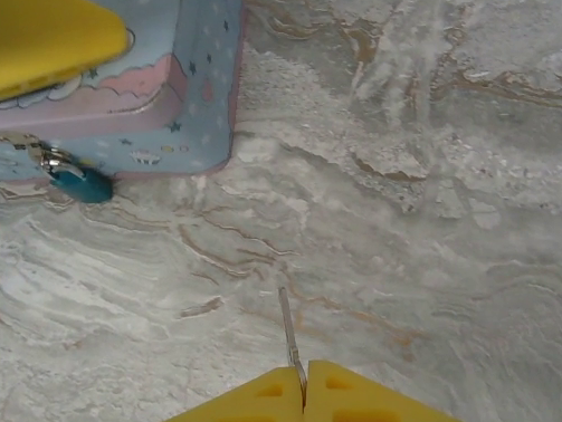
Pixel column 325, row 381 is at a depth of eight centimetres.
Comparing how far pixel column 430, row 363 and pixel column 25, row 86 are from the camera, the farther is pixel column 430, row 363.
Pixel column 451, row 411 sits eighteen centimetres from the camera.
Measured from the camera, pixel column 272, row 126 is twenty-five centimetres away.
The z-distance from the camera to pixel column 76, row 162 is twenty-two centimetres.
Along the camera's viewing axis, pixel column 285, row 297 is twenty-one centimetres out.
